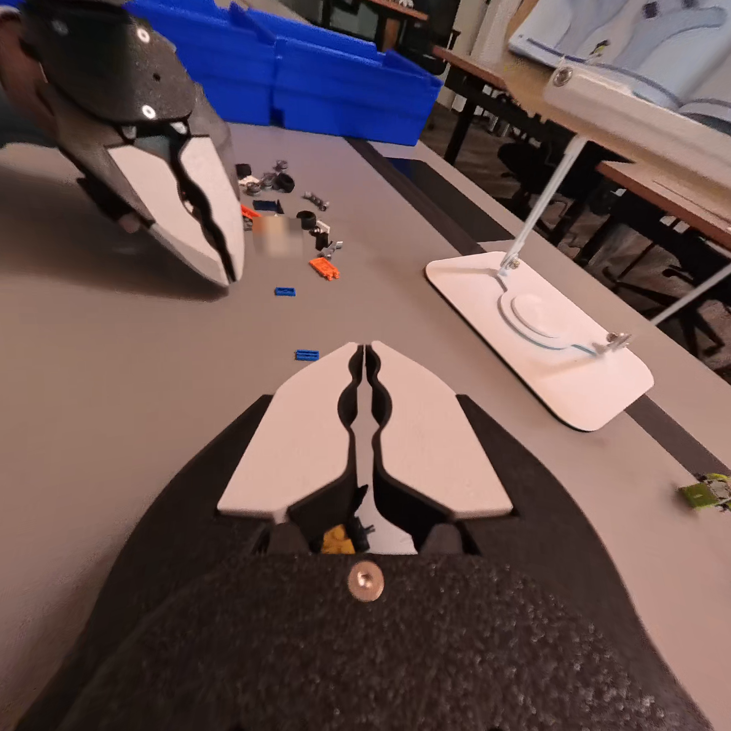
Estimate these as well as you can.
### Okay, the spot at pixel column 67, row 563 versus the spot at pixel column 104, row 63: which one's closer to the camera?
spot at pixel column 67, row 563

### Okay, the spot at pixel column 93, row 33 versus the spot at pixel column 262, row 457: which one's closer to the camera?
spot at pixel column 262, row 457

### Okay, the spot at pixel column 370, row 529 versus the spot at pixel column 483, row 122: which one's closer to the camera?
spot at pixel column 370, row 529

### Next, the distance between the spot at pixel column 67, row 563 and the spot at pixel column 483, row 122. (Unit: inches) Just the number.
234.6

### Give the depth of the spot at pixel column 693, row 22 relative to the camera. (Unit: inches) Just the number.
7.1

